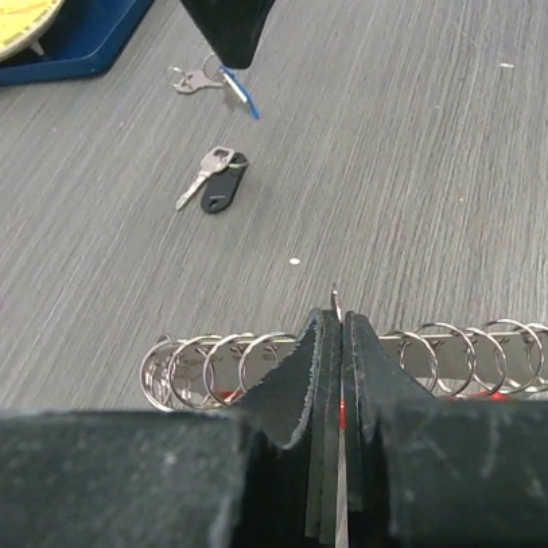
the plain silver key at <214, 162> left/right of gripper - left
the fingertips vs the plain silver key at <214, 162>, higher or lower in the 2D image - lower
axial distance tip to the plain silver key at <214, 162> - 0.188 m
